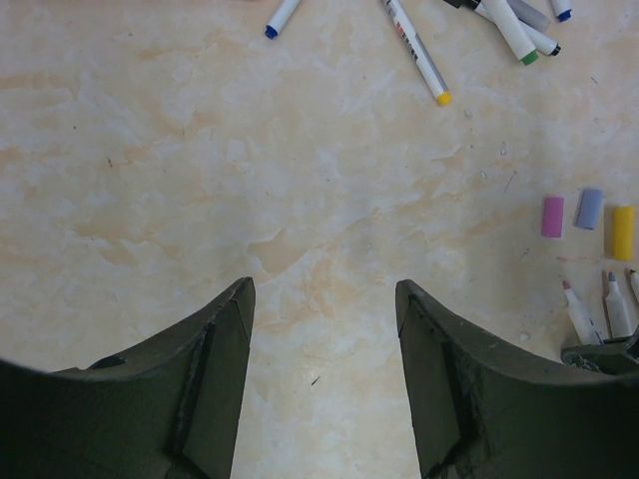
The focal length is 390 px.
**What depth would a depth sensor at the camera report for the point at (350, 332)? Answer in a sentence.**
The range from the camera to the point at (350, 332) is 29.1 centimetres.

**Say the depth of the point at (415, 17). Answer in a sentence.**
The point at (415, 17) has a depth from the camera of 28.9 centimetres.

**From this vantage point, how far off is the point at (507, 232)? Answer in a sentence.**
The estimated depth of the point at (507, 232) from the camera is 29.7 centimetres.

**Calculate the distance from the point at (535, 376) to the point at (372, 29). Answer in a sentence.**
distance from the point at (535, 376) to the point at (372, 29) is roughly 28.6 centimetres

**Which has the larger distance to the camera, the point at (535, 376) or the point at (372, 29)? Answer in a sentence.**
In this photo, of the point at (535, 376) and the point at (372, 29), the more distant one is the point at (372, 29).

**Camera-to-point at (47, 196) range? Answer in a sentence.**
From the lens, the point at (47, 196) is about 27.4 centimetres away.

